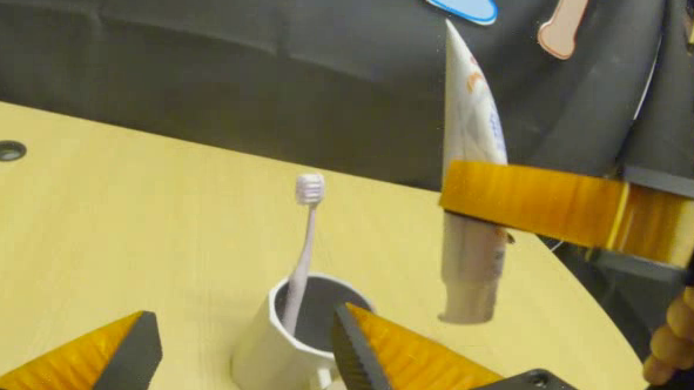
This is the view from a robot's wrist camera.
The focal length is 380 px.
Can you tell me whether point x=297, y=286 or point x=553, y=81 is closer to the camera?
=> Point x=297, y=286
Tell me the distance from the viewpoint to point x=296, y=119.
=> 25 inches
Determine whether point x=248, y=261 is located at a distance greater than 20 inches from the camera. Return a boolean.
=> False
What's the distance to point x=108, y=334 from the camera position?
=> 4 inches
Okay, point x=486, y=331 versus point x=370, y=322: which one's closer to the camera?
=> Point x=370, y=322
